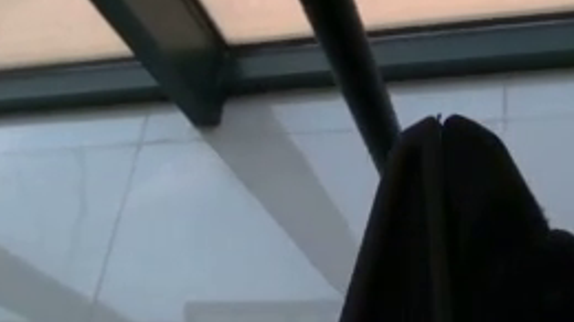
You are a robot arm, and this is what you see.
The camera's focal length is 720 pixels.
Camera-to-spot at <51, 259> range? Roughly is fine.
1.20 meters
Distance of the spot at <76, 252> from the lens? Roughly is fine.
1.19 meters
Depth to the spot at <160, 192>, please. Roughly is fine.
1.19 meters
